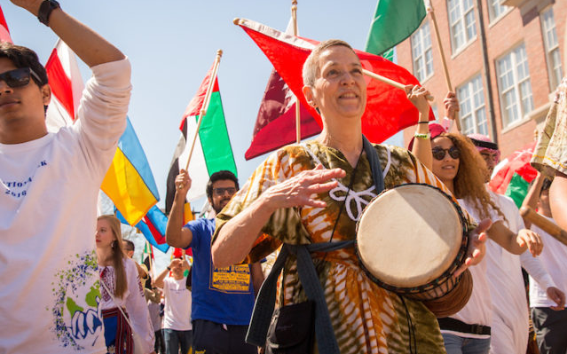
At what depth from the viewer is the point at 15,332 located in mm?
2380

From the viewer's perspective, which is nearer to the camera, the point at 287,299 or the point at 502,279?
the point at 287,299

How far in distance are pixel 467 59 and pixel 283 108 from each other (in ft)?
55.4

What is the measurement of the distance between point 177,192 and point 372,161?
3.72 meters

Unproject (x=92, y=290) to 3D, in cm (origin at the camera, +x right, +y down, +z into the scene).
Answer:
(-81, 48, 262)

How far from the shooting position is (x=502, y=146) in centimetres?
1992

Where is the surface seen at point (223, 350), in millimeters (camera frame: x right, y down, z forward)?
(-499, 1465, 5109)

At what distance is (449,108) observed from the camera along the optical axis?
5.38 metres

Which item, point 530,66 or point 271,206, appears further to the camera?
point 530,66

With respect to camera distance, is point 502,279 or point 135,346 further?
point 135,346

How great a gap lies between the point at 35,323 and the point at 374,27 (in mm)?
5833

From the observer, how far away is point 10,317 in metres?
2.38

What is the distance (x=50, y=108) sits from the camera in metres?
7.21

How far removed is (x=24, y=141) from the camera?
9.09 feet

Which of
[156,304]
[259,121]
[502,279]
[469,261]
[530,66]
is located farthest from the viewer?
[530,66]

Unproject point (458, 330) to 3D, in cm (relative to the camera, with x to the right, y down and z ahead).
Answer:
(114, 100, 381)

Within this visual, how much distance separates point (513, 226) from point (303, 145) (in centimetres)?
256

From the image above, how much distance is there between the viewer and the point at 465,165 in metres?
4.46

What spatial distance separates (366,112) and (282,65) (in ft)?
3.43

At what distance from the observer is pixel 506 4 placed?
18149mm

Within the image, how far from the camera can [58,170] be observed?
2.62m

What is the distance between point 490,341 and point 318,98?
2.18 metres

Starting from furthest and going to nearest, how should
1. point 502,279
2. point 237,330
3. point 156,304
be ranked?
point 156,304, point 237,330, point 502,279
